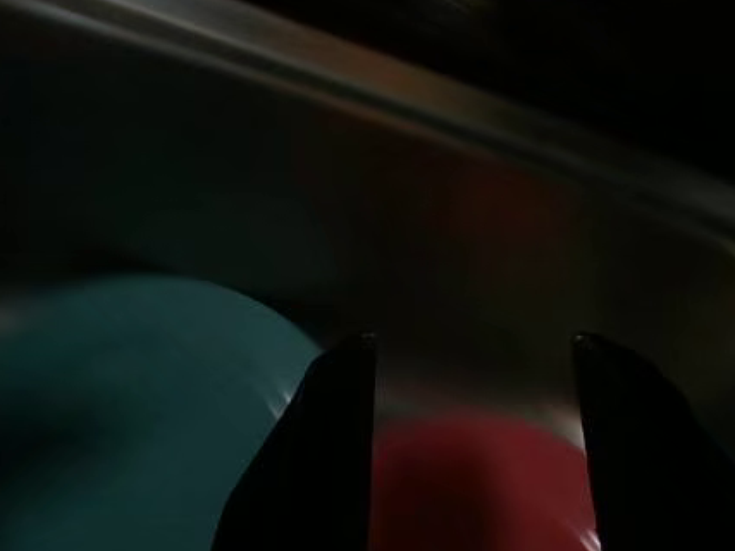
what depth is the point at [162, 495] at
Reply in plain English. The camera sees the point at [162, 495] at a depth of 33.8 cm.
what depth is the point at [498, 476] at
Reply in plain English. The camera sees the point at [498, 476] at a depth of 39.0 cm.
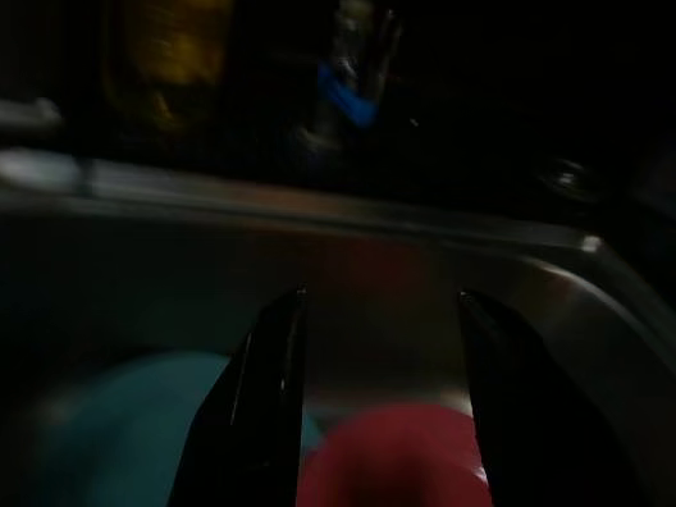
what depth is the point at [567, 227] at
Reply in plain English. The camera sees the point at [567, 227] at a depth of 46.6 cm.
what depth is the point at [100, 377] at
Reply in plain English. The camera sees the point at [100, 377] at a depth of 39.9 cm.
